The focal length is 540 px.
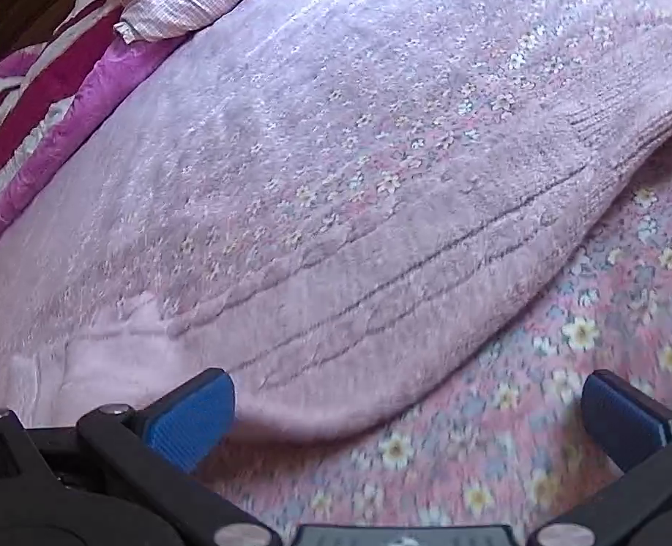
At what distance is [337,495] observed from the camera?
0.573ft

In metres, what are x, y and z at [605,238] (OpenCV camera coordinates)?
(0.094, -0.011, 0.176)

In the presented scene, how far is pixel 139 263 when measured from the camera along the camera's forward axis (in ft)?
1.30

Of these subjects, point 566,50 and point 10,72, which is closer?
point 566,50

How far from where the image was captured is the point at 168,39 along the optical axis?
1.06 metres

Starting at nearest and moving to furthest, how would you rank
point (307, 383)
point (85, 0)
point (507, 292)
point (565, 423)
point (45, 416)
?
point (565, 423)
point (507, 292)
point (307, 383)
point (45, 416)
point (85, 0)

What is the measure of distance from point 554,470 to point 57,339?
0.38m

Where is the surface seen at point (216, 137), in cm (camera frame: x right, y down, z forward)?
(-11.4, -12.5, 49.7)

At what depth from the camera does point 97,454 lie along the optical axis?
0.08 m

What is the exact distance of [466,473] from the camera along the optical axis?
153 mm

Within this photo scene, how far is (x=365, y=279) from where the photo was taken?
23.6cm

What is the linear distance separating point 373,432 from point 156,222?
1.025 ft

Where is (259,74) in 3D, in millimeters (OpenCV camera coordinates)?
(-88, -216, 573)

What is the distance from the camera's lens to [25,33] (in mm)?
1710

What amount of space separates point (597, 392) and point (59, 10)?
2.17 m

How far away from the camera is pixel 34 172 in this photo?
1111 mm

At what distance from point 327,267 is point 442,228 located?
5.9 cm

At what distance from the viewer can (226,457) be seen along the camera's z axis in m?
0.22

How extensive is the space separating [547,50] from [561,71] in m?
0.03

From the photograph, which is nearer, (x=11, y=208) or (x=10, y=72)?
(x=11, y=208)

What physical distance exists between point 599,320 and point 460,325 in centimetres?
4.9

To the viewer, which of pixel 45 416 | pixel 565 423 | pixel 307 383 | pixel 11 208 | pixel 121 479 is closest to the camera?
pixel 121 479

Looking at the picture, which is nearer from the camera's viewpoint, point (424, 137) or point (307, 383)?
point (307, 383)
